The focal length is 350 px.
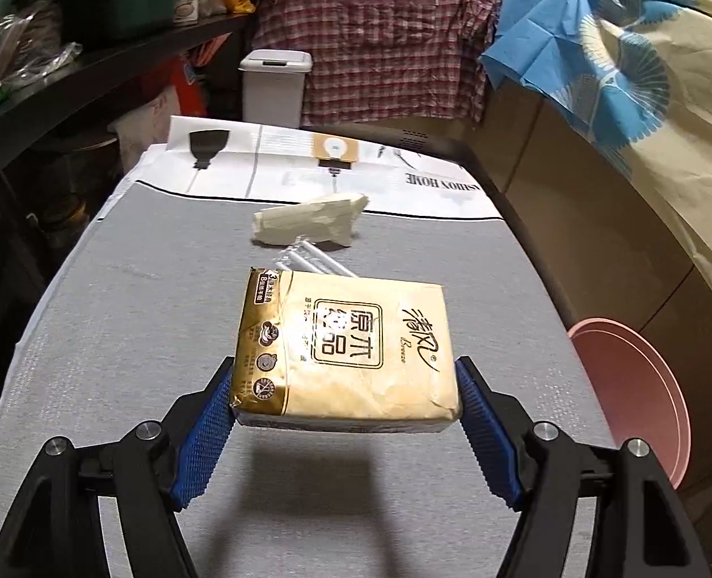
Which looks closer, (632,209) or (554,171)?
(632,209)

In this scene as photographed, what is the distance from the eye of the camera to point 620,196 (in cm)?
50.9

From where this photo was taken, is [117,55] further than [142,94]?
No

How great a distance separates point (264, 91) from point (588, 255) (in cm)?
89.3

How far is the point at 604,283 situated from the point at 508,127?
0.592 m

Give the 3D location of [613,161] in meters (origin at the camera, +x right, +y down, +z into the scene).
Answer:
(0.466, -0.222, 0.471)

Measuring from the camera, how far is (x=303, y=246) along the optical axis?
0.961 feet

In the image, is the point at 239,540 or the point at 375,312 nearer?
the point at 375,312

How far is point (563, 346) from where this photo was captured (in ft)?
0.871

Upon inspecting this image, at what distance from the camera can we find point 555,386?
0.239 m

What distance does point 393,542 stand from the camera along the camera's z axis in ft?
0.515

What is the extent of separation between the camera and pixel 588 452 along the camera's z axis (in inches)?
2.73

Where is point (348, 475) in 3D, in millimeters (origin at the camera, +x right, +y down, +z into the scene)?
(-4, 108, 182)

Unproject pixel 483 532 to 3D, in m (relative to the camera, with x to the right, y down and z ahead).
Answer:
(0.077, 0.149, 0.164)

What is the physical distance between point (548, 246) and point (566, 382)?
61.2 centimetres

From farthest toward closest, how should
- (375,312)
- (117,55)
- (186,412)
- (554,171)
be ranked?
1. (554,171)
2. (117,55)
3. (375,312)
4. (186,412)

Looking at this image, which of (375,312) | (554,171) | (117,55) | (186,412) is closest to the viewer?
(186,412)

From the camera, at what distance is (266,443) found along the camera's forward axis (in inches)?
7.32

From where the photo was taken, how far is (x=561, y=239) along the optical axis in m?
0.699

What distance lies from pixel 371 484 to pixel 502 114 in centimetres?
109.2

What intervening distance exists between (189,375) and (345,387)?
0.488 ft

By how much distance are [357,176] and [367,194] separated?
0.032 meters

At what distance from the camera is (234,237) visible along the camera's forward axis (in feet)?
0.991
